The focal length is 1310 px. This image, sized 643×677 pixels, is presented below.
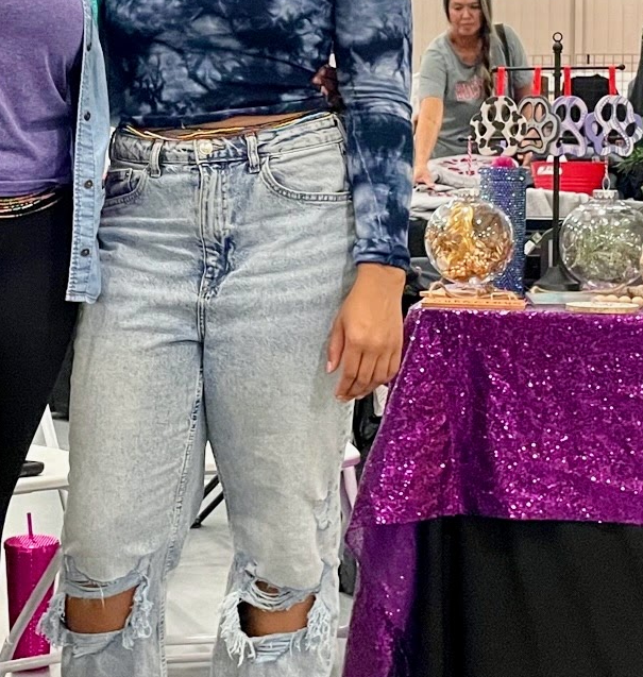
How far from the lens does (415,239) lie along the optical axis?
3.65 metres

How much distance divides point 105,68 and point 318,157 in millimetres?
262

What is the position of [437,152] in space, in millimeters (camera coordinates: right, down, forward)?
(322, -517, 3603)

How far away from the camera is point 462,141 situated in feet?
11.8

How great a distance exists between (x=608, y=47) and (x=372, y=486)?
12.3 m

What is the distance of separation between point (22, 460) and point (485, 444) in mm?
647

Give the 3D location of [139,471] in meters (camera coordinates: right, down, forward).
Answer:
(-0.21, 0.15, 1.50)

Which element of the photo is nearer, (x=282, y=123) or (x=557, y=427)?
(x=282, y=123)

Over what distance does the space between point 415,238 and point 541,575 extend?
1886mm

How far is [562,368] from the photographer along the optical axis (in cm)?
178

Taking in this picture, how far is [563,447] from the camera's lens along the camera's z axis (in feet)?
5.87

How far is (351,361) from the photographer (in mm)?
1465

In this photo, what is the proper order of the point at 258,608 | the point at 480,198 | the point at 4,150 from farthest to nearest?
1. the point at 480,198
2. the point at 258,608
3. the point at 4,150

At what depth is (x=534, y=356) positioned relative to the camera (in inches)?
70.2

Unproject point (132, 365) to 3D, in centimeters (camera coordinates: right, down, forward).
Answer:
(-21, 3, 147)

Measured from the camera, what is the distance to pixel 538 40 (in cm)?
1349

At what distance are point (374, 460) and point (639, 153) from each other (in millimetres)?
706

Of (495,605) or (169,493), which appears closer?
(169,493)

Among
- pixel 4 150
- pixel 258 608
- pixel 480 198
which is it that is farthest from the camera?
pixel 480 198

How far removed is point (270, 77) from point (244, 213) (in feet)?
0.51

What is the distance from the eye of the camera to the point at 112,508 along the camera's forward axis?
1508 mm

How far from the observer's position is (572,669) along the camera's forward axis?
1847 millimetres

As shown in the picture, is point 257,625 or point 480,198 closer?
point 257,625
